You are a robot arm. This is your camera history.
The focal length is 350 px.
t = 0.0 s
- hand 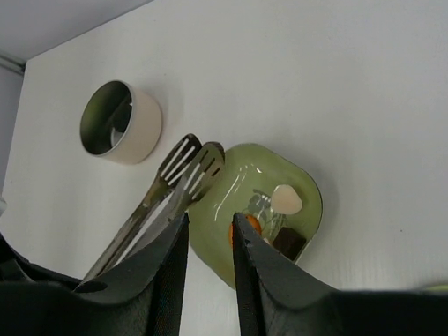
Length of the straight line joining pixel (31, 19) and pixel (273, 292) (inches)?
Roughly 31.8 in

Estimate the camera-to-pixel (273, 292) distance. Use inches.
Roughly 2.8 in

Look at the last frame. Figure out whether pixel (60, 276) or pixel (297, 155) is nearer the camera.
Pixel (60, 276)

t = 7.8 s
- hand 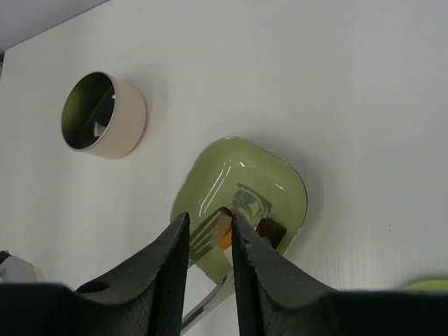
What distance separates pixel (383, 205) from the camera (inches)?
Roughly 12.7 in

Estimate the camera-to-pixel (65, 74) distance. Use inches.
Roughly 25.0 in

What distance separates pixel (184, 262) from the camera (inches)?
Roughly 4.8 in

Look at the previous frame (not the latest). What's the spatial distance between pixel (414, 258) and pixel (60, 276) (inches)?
Roughly 12.4 in

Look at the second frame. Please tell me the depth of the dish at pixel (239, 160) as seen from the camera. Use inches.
Roughly 15.4 in

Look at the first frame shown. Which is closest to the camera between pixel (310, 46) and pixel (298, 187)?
Pixel (298, 187)

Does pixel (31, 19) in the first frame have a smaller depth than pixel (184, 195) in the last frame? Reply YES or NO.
NO

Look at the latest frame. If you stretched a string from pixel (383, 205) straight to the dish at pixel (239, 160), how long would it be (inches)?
Roughly 6.1 in

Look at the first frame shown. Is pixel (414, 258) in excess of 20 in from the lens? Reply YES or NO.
NO

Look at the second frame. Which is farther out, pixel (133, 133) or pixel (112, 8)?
Pixel (112, 8)

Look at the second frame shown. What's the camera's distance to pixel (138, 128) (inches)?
Roughly 19.0 in

